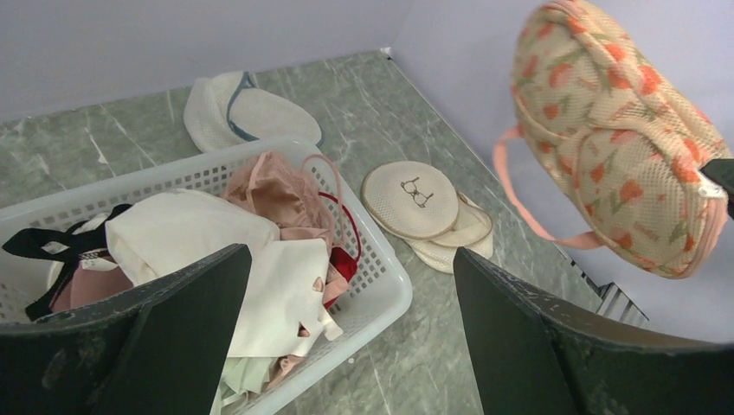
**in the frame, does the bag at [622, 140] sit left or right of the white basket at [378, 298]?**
right

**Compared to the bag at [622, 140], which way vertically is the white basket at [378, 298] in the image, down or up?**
down

